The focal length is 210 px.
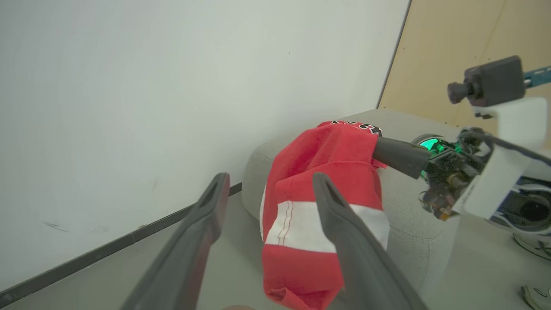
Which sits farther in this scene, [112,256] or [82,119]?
[112,256]

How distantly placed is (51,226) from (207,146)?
0.453 m

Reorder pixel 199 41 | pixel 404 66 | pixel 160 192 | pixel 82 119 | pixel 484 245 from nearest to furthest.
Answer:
pixel 82 119, pixel 199 41, pixel 160 192, pixel 484 245, pixel 404 66

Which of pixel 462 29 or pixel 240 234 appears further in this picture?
pixel 462 29

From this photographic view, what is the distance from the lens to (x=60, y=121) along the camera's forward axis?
1.408ft

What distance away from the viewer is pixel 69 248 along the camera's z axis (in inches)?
20.69

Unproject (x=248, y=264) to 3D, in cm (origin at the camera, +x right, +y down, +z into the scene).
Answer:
(-8.3, 35.7, 63.0)

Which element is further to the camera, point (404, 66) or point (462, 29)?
point (404, 66)

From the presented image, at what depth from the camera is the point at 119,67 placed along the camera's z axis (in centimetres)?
47.3

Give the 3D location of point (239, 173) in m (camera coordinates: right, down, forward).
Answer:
(-0.154, 0.111, 0.908)

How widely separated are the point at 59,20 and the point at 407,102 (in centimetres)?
195.3

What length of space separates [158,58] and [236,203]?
59.1 centimetres

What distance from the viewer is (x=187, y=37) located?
552 millimetres

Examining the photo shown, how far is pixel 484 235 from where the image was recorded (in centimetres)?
82.4

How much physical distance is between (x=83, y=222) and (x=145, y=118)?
0.325 m

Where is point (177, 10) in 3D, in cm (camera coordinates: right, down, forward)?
(-24.5, -34.5, 51.2)

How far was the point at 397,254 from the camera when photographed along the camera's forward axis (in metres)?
0.380

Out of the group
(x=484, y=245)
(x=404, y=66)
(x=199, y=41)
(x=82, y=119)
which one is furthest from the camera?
(x=404, y=66)

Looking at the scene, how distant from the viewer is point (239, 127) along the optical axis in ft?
2.643

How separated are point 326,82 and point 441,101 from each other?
1018mm

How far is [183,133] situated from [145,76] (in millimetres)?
194

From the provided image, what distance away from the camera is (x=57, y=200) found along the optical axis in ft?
1.555

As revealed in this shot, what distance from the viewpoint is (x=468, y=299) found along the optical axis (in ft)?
1.910
